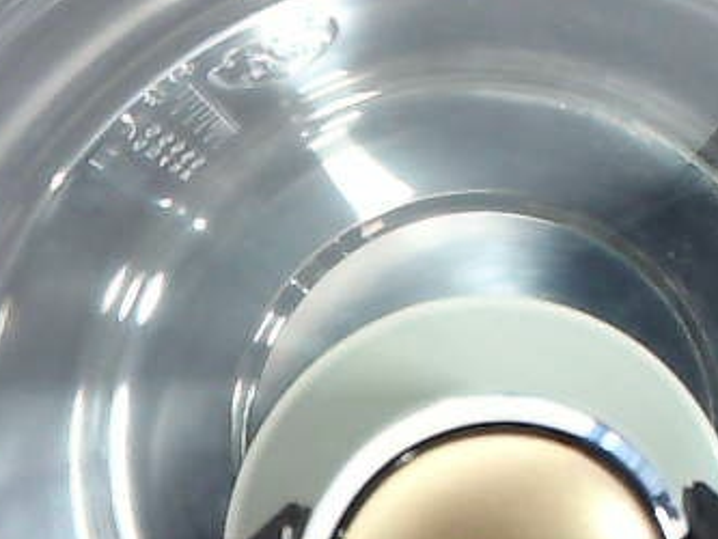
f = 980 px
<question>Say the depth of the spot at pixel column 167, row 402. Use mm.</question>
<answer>Roughly 256 millimeters</answer>
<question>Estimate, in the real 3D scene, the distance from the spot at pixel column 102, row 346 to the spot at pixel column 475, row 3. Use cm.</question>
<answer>Roughly 11.5 centimeters</answer>
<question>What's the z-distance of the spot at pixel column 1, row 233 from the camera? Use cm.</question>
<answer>Roughly 19.8 centimeters</answer>
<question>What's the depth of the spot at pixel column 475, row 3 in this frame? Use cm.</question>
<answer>Roughly 20.6 centimeters</answer>
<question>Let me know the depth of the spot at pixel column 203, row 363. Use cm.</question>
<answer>Roughly 26.1 centimeters</answer>
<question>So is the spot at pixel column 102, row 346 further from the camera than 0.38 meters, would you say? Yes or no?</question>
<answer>No</answer>
